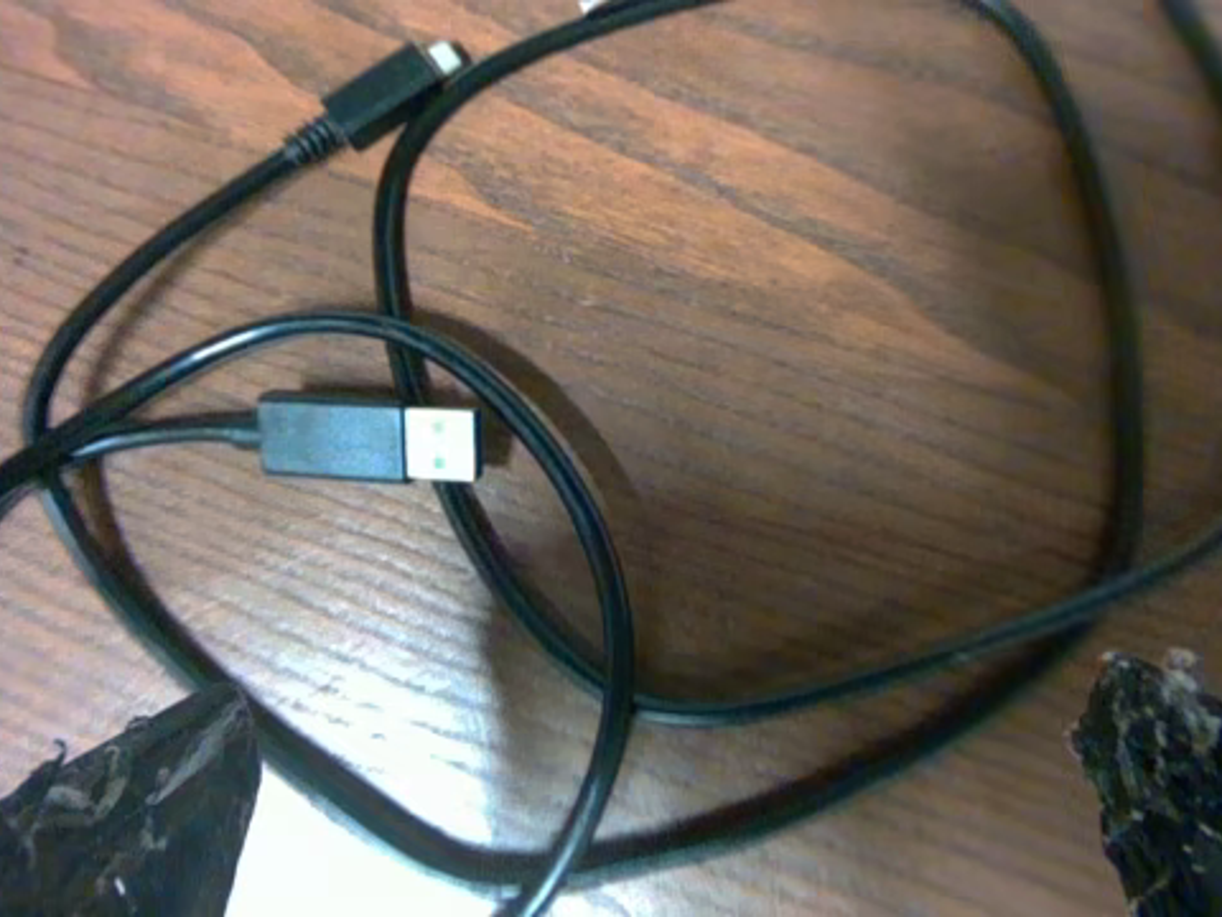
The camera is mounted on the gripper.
If you stood in front of the camera, facing it, which way, left or right, would you turn your head to look straight at the smaller plug near [375, 98]? right
If the photo were a map with north at the top, would the USB plug near [362, 439] be south of the smaller plug near [375, 98]? yes
